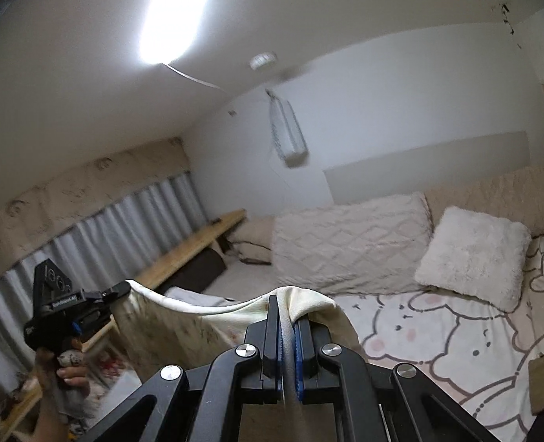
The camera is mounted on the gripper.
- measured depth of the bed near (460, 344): 42.6 centimetres
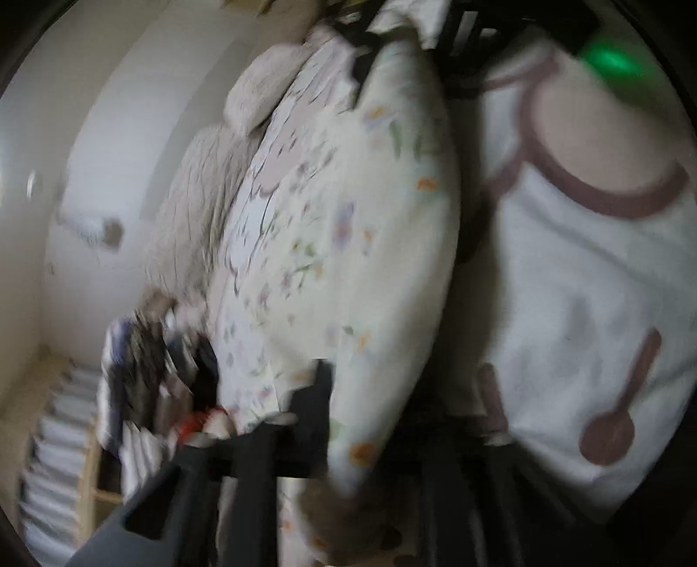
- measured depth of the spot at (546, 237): 6.3 centimetres
